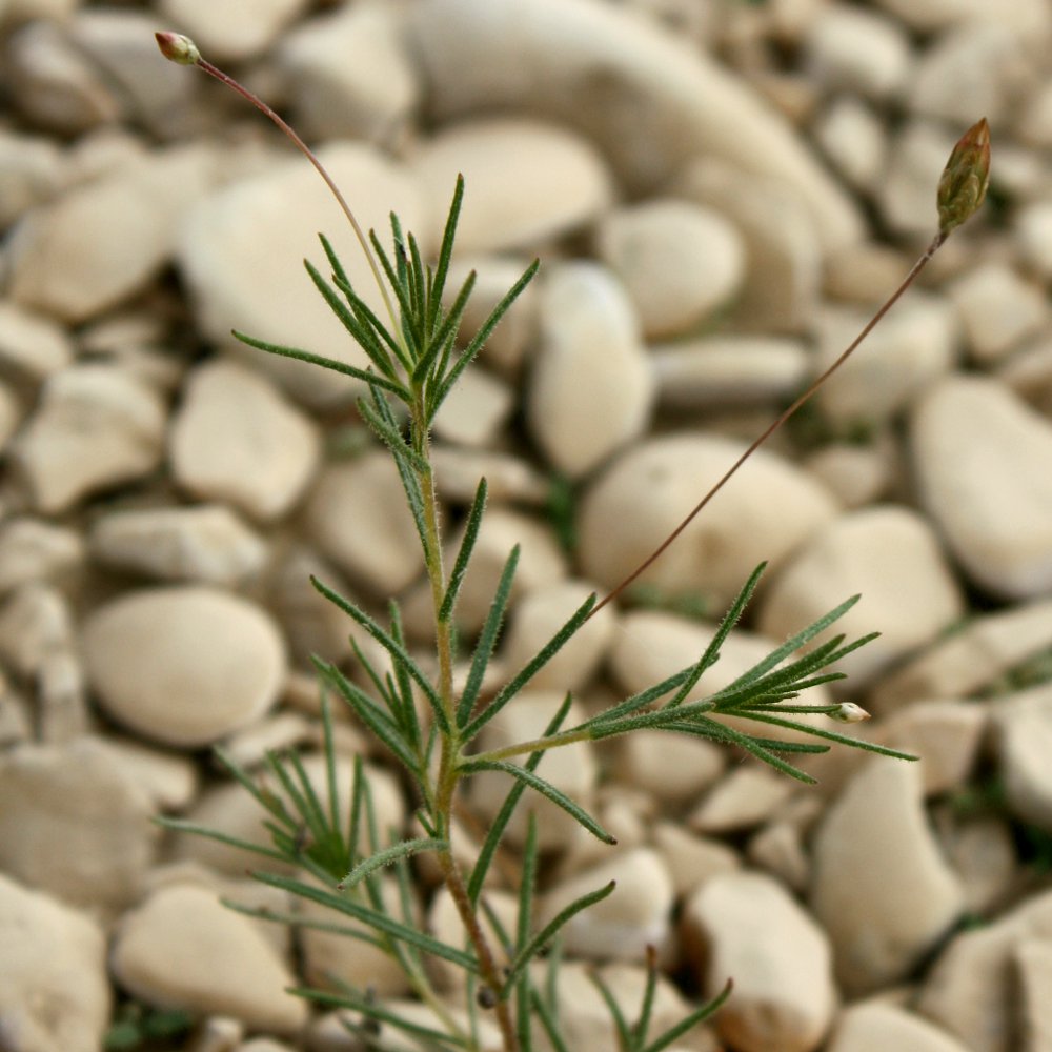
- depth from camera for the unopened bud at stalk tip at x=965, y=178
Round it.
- 22 centimeters
